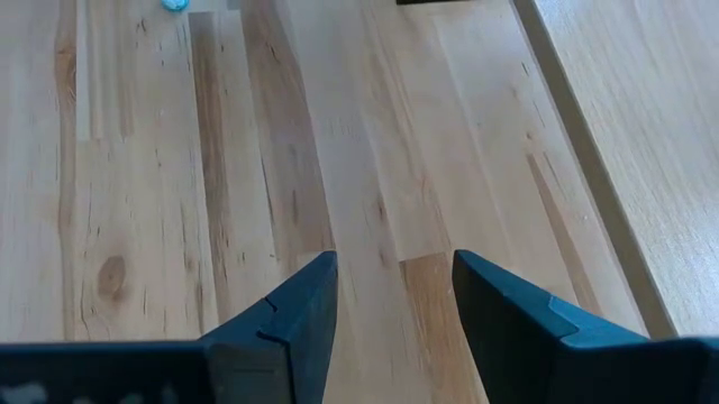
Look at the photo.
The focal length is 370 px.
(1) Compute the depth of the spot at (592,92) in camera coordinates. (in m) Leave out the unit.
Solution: 0.161
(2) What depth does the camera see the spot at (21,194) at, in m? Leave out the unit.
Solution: 0.253
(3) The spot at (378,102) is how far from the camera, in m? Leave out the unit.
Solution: 0.314
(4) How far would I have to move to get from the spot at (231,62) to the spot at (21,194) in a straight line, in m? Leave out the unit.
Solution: 0.179
